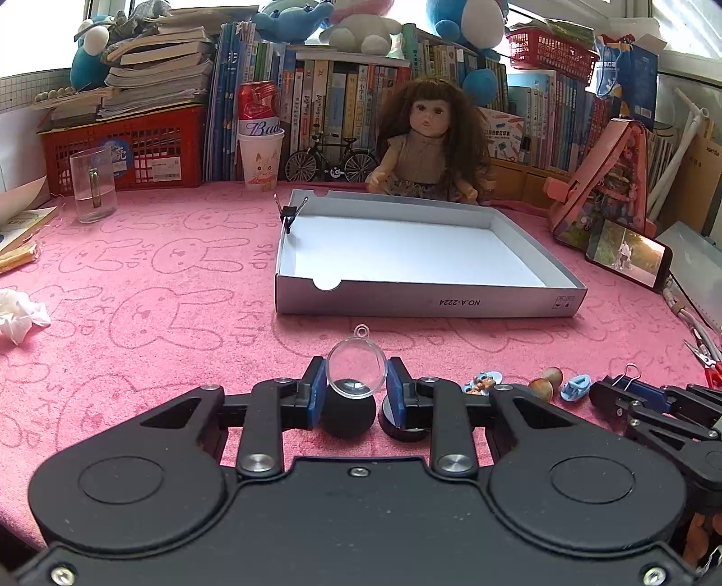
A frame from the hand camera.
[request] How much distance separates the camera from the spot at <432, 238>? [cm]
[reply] Around 42.4 cm.
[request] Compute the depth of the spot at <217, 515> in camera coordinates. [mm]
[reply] That's 43 mm.
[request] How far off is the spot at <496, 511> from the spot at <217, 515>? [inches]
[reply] They're about 1.9 in apart.
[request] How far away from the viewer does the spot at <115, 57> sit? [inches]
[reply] Roughly 14.5 in from the viewpoint.
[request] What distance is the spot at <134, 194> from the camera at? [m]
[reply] Estimated at 0.485 m.
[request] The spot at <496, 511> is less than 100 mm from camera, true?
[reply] yes
